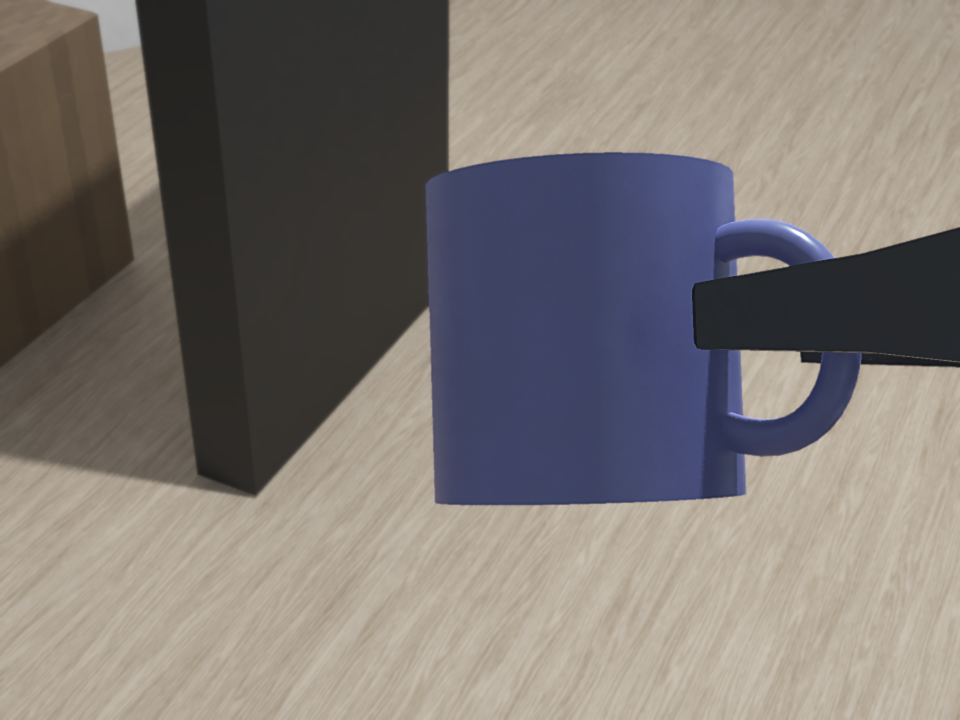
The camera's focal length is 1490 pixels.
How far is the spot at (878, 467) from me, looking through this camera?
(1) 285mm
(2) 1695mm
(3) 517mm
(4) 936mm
(2) 1695mm
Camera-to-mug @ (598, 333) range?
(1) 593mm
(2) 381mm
(2) 381mm
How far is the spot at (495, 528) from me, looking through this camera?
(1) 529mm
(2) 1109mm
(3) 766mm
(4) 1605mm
(4) 1605mm
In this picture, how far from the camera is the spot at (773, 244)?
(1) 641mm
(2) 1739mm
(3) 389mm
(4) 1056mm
(3) 389mm
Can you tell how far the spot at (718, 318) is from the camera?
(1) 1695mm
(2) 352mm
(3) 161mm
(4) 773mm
(2) 352mm
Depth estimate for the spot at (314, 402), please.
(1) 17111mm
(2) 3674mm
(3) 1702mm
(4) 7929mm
(3) 1702mm
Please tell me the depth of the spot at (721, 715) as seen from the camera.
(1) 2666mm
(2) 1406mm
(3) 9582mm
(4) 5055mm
(2) 1406mm
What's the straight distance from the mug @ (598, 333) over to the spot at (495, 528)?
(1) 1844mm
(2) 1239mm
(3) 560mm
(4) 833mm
(2) 1239mm
